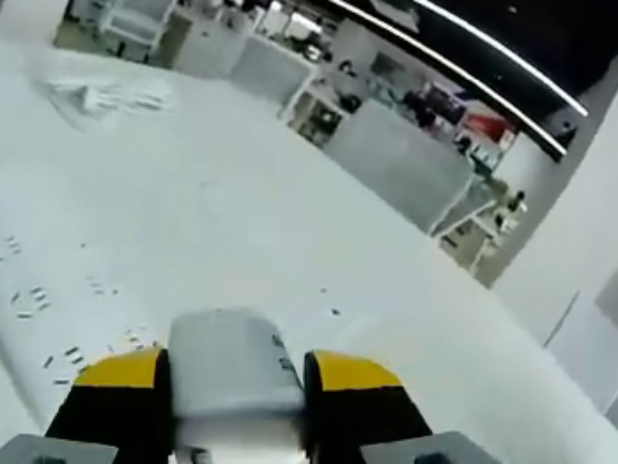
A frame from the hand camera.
How much more distant than point (x=392, y=402) is point (x=94, y=355), in meters?
about 0.08 m
i need the depth for point (x=466, y=215)
In meters, please.
about 1.77 m
Which of point (x=139, y=238) and point (x=477, y=144) is the camera farther from?
point (x=477, y=144)
Using depth, how far is point (x=94, y=355) from point (x=466, y=215), in meters?
about 1.84 m
Could you estimate how far point (x=399, y=59) is from the camera, in meters?
about 4.27 m
Let me know the depth of point (x=468, y=91). In meters, please.
about 4.02 m
